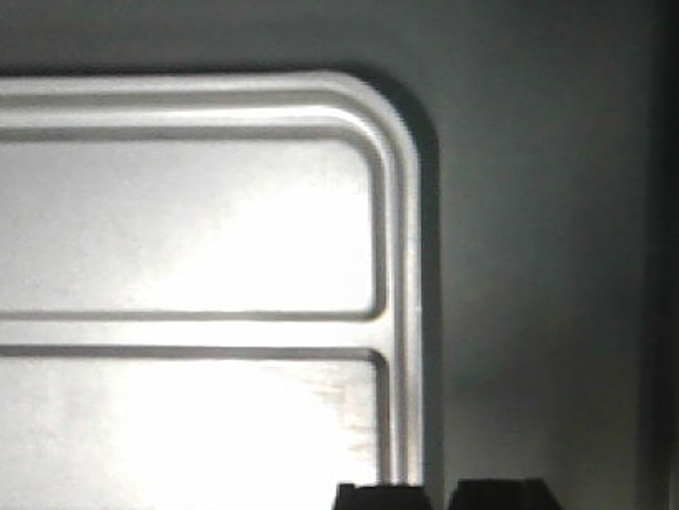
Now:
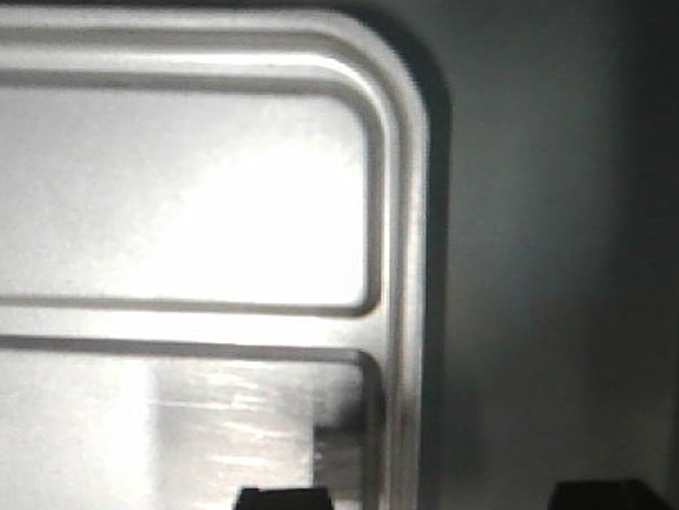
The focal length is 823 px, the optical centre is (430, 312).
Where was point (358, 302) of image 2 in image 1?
[368, 308]
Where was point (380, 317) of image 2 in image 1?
[387, 320]
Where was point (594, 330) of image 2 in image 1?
[568, 325]
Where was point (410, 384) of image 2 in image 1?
[413, 375]
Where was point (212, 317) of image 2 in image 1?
[248, 324]
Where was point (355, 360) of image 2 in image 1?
[367, 357]
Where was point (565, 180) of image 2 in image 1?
[536, 201]
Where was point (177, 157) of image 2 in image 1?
[217, 193]
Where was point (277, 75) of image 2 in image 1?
[296, 124]
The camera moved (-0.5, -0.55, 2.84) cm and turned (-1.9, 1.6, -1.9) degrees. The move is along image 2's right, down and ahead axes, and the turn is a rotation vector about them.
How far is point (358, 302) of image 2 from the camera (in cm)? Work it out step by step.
Match in image 1: (368, 308)
Lens distortion: small
Corrected for the turn = (368, 308) rotated by (1.9, -1.6, 1.9) degrees = (345, 278)
Shift in y = 278 - 302 = -24 px
Pixels from centre = 278 - 312 = -34 px
Depth = (focal length · move down - pixels from centre · move ahead) / shift = (823 · (-0.55) - (-34) · 2.84) / (-24) = (-452.65 - (-96.56)) / (-24) = -356.09 / (-24) = 14.8 cm
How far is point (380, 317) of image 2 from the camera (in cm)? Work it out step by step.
Match in image 1: (387, 320)
Lens distortion: small
Corrected for the turn = (387, 320) rotated by (1.9, -1.6, 1.9) degrees = (364, 291)
Shift in y = 291 - 317 = -26 px
Pixels from centre = 291 - 312 = -21 px
Depth = (focal length · move down - pixels from centre · move ahead) / shift = (823 · (-0.55) - (-21) · 2.84) / (-26) = (-452.65 - (-59.64)) / (-26) = -393.01 / (-26) = 15.1 cm
